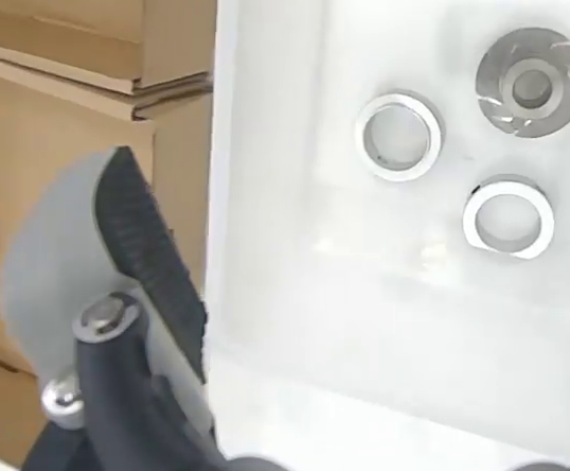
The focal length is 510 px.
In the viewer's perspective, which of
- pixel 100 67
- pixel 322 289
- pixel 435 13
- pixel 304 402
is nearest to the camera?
pixel 435 13

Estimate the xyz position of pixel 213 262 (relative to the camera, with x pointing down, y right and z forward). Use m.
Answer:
(0.018, -0.048, 0.371)

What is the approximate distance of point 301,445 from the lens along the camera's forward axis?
0.41 m

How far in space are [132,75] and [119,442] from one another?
8.65 inches

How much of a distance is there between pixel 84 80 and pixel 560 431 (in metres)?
0.35

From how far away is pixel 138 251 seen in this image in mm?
103

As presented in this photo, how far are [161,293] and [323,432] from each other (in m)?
0.33

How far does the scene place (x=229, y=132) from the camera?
0.32 m

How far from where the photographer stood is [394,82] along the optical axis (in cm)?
26.7

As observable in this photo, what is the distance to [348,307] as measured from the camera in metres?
0.34

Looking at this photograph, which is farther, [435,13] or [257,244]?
[257,244]

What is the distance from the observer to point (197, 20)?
0.910ft

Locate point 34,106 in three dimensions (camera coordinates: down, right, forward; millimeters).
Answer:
(-89, -170, 375)

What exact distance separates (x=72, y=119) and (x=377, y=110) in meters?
0.21

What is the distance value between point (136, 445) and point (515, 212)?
0.24m

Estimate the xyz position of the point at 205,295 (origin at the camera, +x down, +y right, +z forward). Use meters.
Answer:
(0.042, -0.055, 0.387)

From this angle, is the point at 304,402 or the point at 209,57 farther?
the point at 304,402

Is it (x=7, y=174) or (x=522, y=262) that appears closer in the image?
(x=522, y=262)

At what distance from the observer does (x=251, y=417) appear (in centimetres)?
42.1

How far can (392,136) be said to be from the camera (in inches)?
11.00

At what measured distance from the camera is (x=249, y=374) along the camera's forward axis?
1.321 ft

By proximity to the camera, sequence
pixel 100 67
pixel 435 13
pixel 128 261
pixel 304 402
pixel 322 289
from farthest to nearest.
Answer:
pixel 304 402 → pixel 322 289 → pixel 100 67 → pixel 435 13 → pixel 128 261

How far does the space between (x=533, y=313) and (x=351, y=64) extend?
183 millimetres
